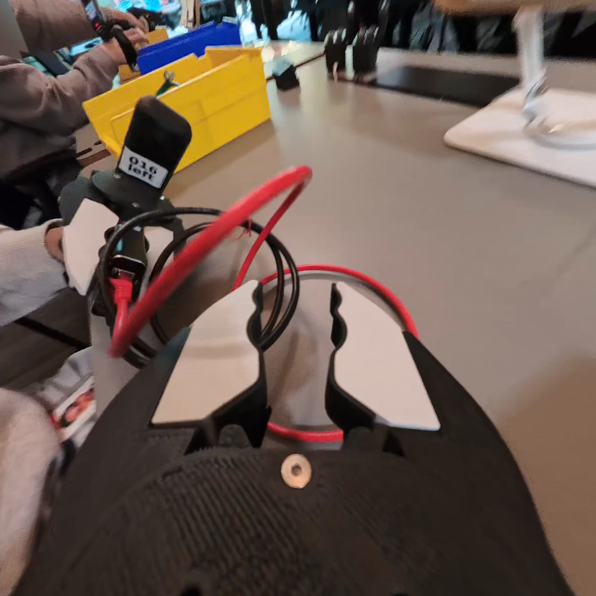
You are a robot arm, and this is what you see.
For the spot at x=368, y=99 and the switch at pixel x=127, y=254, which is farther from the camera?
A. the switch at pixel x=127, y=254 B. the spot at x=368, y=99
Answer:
B
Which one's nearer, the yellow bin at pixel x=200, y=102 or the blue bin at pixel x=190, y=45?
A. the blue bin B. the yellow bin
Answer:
B
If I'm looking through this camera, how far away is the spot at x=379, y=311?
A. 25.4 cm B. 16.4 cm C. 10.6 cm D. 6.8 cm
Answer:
C
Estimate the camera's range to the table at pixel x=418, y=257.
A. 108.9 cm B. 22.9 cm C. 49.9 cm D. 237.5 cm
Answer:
B
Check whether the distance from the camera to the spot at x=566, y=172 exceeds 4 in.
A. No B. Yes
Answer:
B
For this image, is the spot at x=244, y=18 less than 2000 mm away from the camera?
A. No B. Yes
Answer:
A
